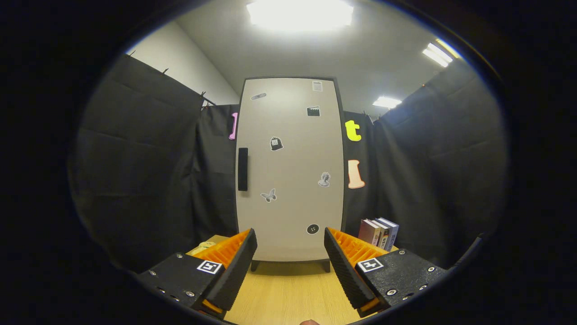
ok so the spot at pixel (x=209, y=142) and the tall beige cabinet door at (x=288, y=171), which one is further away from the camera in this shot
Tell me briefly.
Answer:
The more distant is the spot at pixel (x=209, y=142).
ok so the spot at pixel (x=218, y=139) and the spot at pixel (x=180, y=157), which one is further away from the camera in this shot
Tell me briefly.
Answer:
The more distant is the spot at pixel (x=218, y=139).
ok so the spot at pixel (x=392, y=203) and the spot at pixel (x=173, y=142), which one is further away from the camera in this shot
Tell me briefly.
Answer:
The more distant is the spot at pixel (x=392, y=203).
